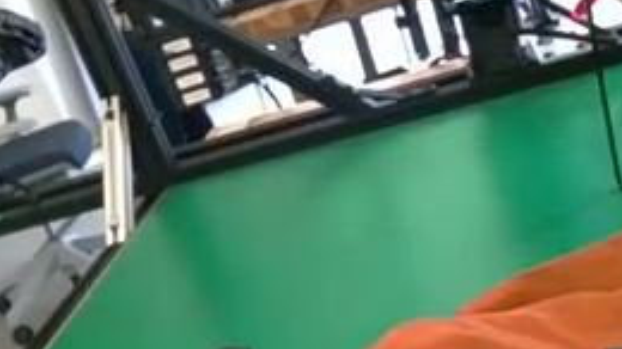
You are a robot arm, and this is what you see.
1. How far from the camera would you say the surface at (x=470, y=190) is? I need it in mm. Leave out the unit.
559
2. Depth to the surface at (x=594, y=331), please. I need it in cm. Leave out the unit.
34.0
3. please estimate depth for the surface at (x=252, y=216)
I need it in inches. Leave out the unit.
25.9
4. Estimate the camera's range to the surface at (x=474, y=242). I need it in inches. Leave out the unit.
19.1
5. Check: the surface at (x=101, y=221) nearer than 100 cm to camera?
yes
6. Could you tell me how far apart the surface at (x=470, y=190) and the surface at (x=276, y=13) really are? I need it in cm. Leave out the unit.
123.7
